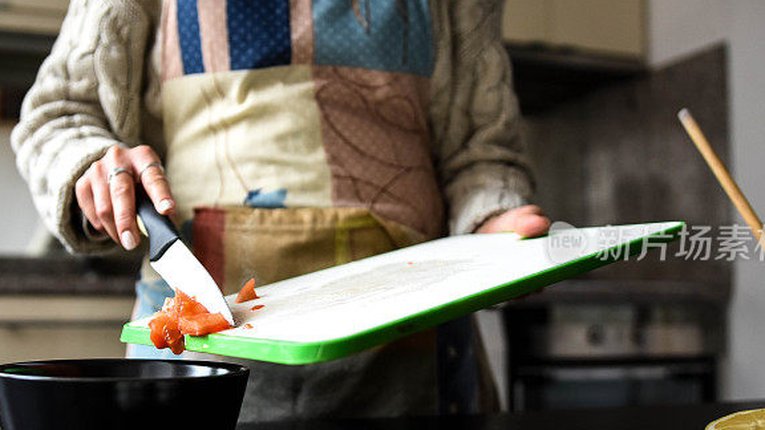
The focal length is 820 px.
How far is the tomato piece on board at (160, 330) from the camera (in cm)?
56.0
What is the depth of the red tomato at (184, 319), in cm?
56.0
